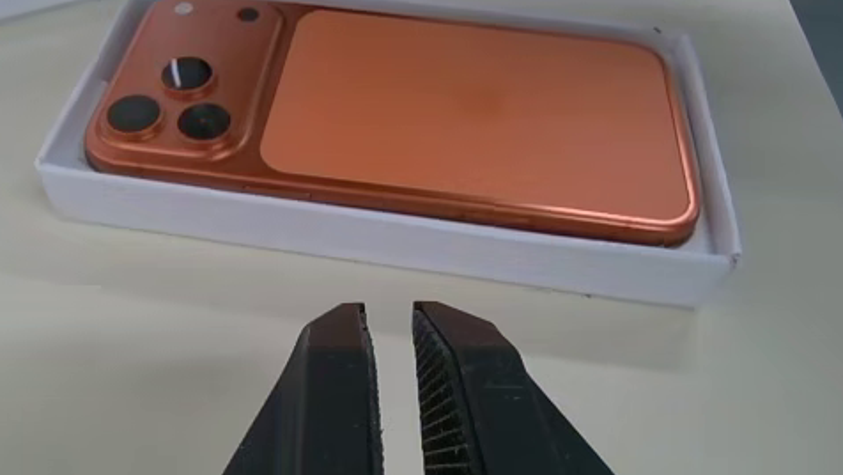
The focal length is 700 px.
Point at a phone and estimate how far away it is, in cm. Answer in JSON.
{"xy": [271, 75], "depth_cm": 19.6}
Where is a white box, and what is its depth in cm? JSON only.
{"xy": [645, 273], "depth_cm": 17.3}
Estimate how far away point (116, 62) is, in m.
0.218
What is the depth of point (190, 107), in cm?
18.8
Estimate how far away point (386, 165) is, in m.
0.177
